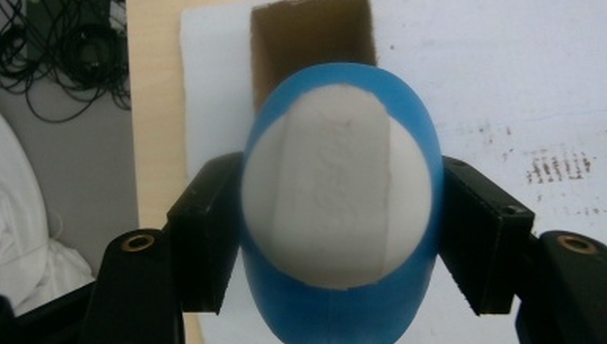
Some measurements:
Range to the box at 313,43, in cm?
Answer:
32.6 cm
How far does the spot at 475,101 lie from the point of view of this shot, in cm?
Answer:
41.7 cm
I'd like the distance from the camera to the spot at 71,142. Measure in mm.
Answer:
1196 mm
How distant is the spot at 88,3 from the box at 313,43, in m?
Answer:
1.257 m
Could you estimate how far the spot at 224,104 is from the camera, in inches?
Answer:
17.9 in
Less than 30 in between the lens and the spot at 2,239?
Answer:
no
